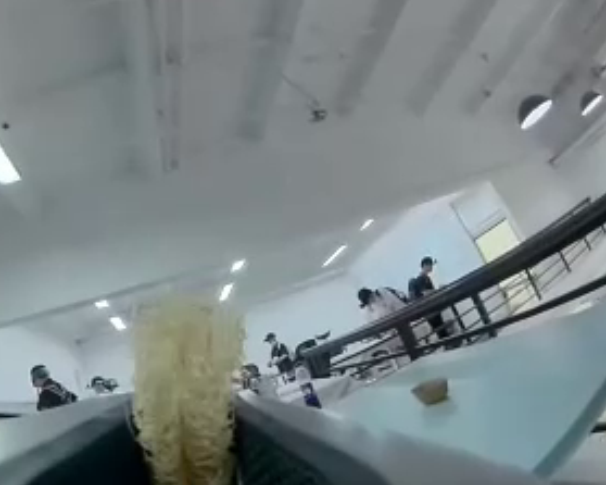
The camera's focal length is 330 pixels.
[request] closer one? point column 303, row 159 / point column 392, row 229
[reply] Point column 303, row 159.
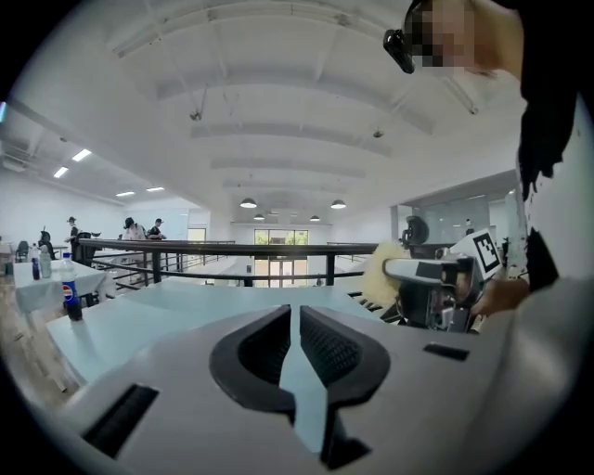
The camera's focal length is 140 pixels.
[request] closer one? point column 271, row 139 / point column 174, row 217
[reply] Point column 271, row 139.
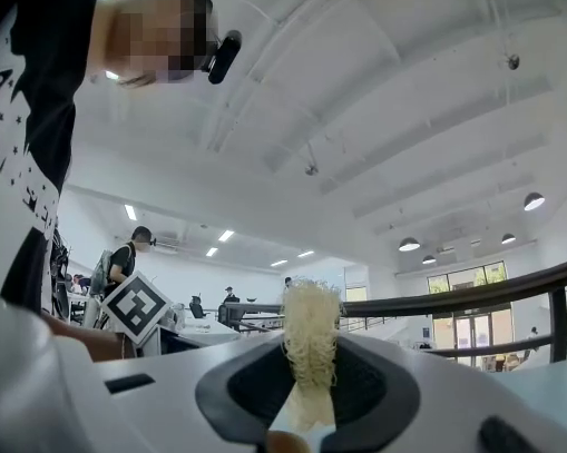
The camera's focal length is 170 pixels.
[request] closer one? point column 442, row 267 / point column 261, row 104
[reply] Point column 261, row 104.
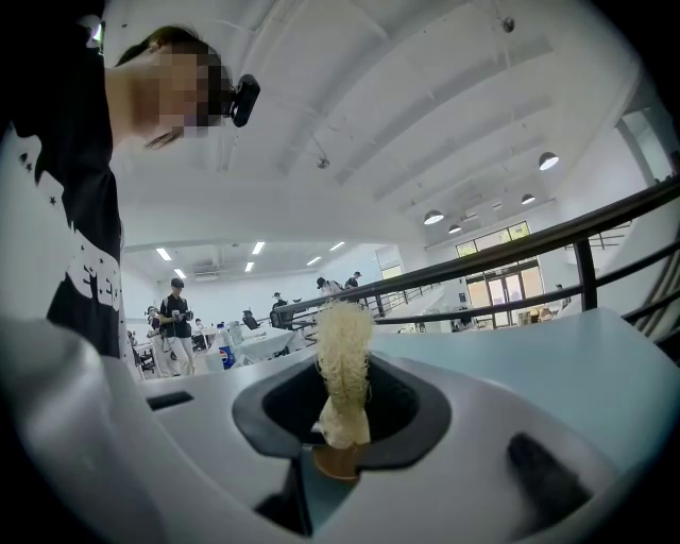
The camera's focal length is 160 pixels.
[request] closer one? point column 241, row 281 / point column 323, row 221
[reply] Point column 323, row 221.
